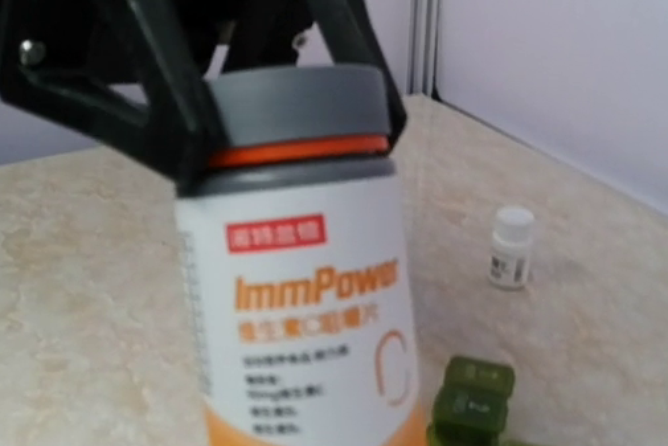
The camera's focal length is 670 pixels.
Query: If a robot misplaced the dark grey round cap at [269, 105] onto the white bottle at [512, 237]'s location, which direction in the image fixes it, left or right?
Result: Left.
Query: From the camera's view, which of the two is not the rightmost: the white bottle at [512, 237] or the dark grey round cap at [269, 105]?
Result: The dark grey round cap.
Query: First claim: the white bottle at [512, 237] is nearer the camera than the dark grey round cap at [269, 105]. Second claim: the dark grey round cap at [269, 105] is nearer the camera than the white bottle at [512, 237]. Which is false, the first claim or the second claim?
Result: The first claim.
